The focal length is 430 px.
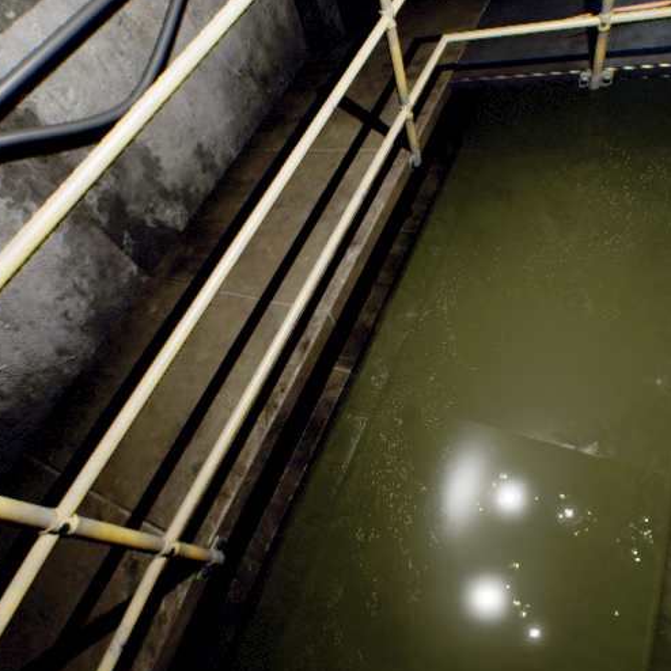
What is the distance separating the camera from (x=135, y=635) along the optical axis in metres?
1.66

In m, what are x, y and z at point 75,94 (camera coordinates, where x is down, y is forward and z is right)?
(-1.23, 2.38, -1.34)

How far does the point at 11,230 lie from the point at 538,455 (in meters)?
3.03

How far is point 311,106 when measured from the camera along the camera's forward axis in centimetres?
346

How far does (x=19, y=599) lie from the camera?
110cm

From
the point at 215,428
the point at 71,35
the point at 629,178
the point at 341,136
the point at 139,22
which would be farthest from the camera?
the point at 629,178

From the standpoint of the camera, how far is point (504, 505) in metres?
2.36

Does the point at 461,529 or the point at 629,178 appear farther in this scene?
the point at 629,178

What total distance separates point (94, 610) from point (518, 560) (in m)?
2.02

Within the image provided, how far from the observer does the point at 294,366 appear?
7.02 feet

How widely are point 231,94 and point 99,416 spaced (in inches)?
94.4

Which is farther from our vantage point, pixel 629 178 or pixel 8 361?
pixel 629 178

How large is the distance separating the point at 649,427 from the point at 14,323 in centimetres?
346

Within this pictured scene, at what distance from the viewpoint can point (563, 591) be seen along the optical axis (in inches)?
81.2

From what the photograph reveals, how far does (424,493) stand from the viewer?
2.54 meters

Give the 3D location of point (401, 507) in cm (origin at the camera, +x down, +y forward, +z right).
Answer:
(104, 254, 40)

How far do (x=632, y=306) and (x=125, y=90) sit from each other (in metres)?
3.33

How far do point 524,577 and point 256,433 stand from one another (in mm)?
1578

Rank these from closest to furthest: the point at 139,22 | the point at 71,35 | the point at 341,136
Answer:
the point at 71,35, the point at 139,22, the point at 341,136

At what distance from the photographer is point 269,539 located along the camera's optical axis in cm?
240

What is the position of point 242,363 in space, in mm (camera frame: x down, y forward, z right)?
(152, 2258, -478)

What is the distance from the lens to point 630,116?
3696mm

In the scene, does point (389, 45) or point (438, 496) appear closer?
point (389, 45)
